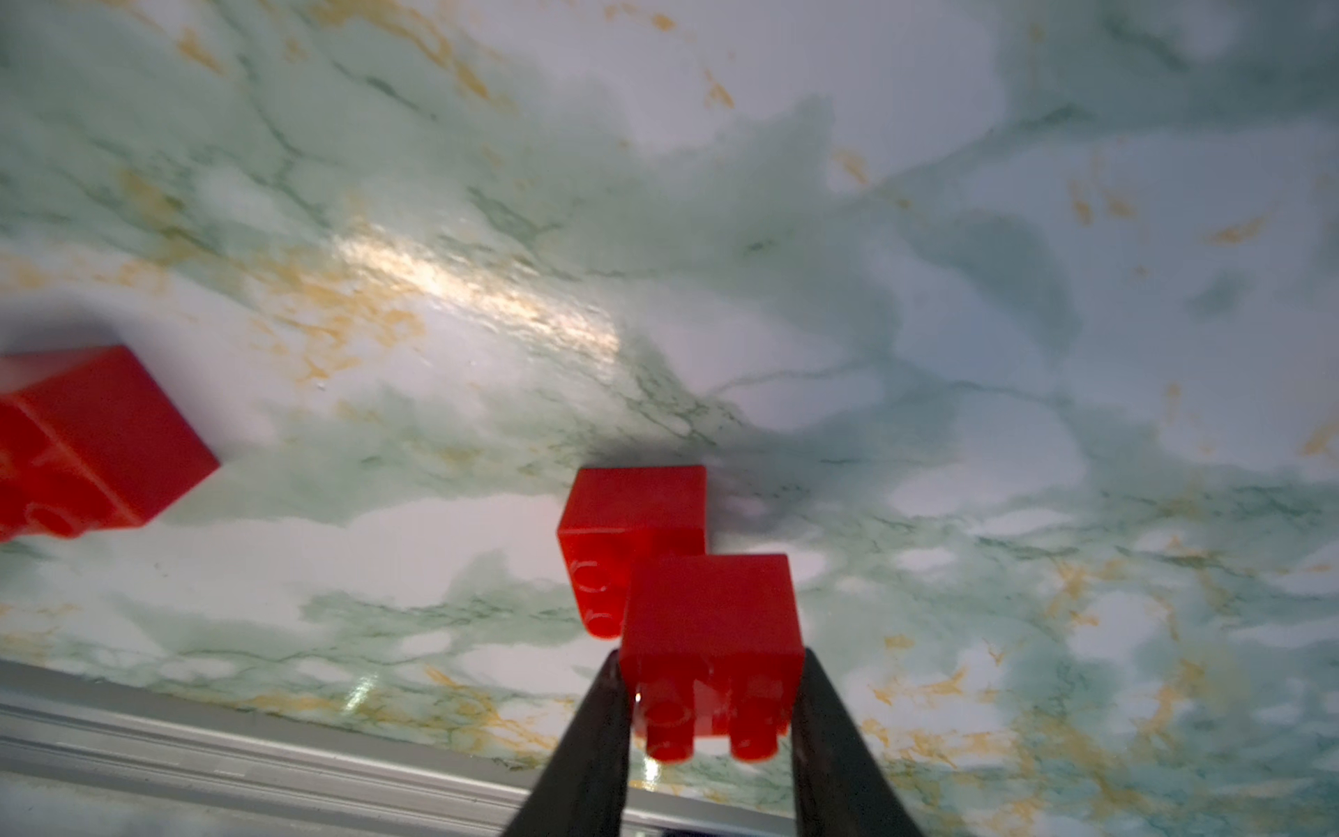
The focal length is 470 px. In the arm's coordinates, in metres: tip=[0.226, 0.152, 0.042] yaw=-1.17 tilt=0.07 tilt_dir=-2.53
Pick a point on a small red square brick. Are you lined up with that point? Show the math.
Small red square brick: pixel (710, 616)
Where the gripper would land: (698, 677)
Gap right in the picture ~ 0.002 m
Gap up in the picture ~ 0.019 m
Picture right, in the arm's axes = (cos(yaw), sin(yaw)) = (cos(-1.17), sin(-1.17)) = (0.390, -0.921)
Picture up, in the arm's axes = (-sin(yaw), cos(yaw)) = (0.921, 0.390)
Move = gap right * picture right + gap up * picture up = 0.002 * (0.390, -0.921) + 0.019 * (0.921, 0.390) = (0.018, 0.006) m
New position = tip + move = (0.226, 0.152) + (0.018, 0.006) = (0.244, 0.158) m
Distance to move = sqrt(0.018**2 + 0.006**2) = 0.019 m
Lined up (within 0.02 m)? 0.019 < 0.02, so yes
